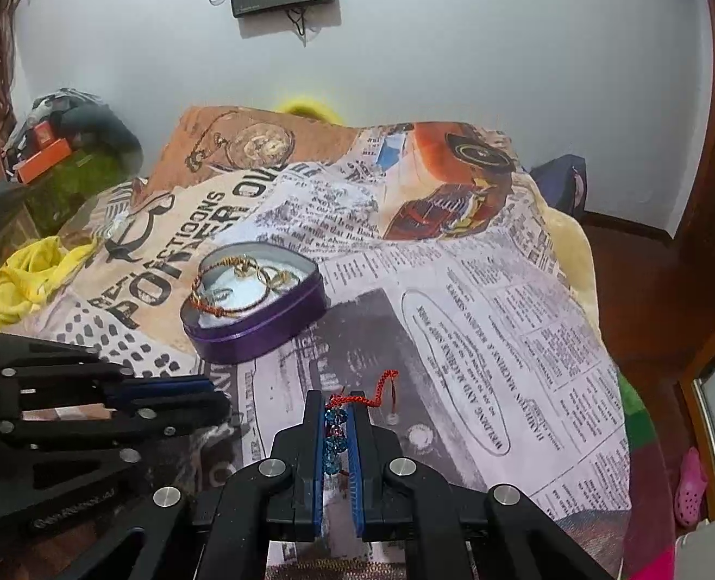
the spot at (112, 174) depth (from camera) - 134.6cm.
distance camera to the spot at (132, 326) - 22.7cm.
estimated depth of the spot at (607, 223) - 143.6cm.
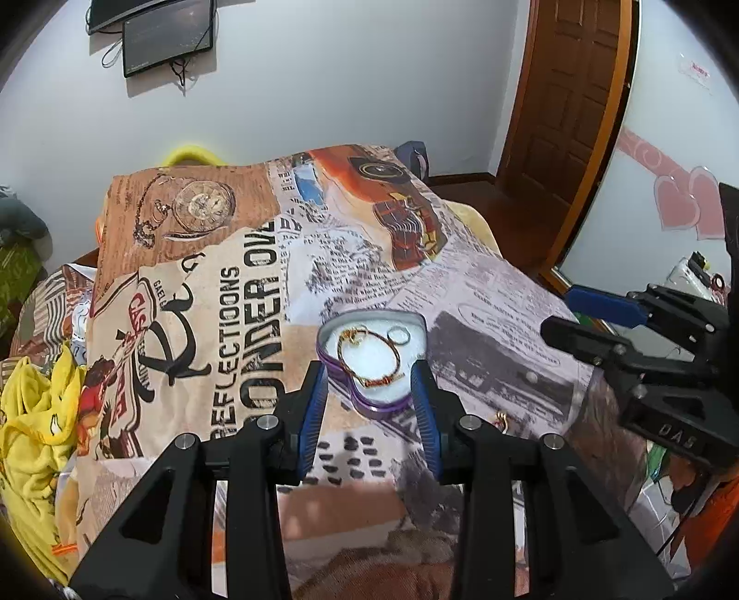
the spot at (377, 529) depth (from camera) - 14.3cm.
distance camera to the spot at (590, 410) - 20.4cm.
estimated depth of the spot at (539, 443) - 6.5cm.
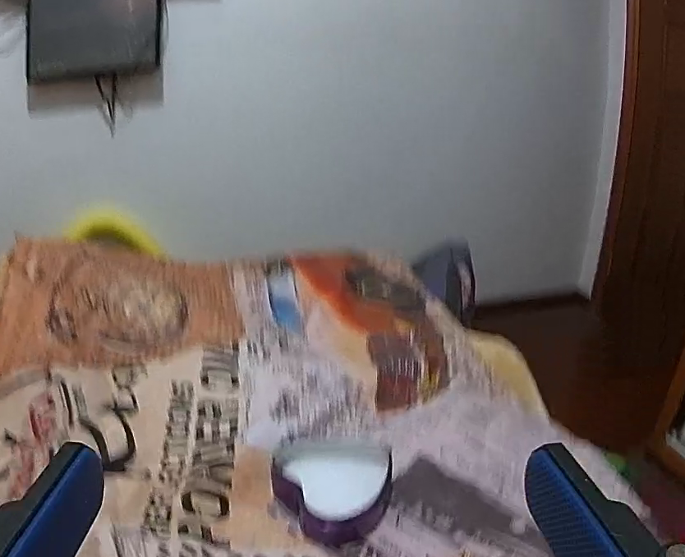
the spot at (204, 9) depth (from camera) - 131.7cm.
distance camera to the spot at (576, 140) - 200.6cm.
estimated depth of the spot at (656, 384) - 166.2cm.
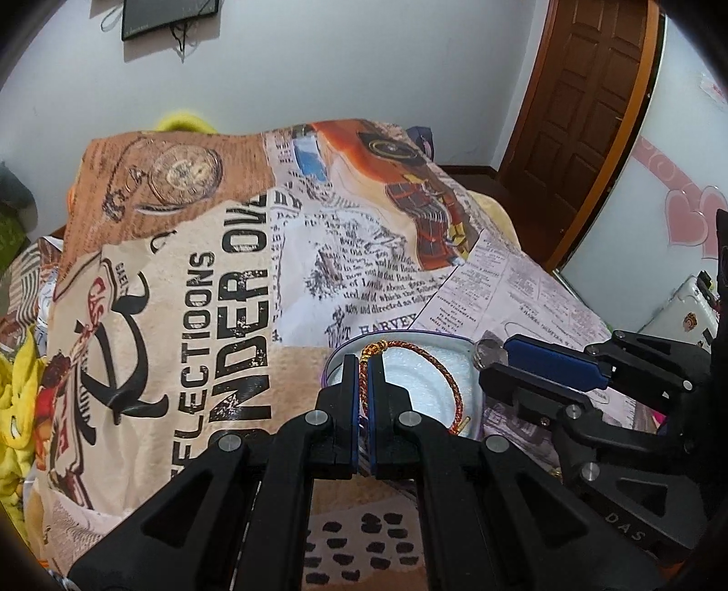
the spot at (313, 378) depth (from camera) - 16.8cm.
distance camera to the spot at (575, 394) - 8.1cm.
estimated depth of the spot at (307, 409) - 16.0cm.
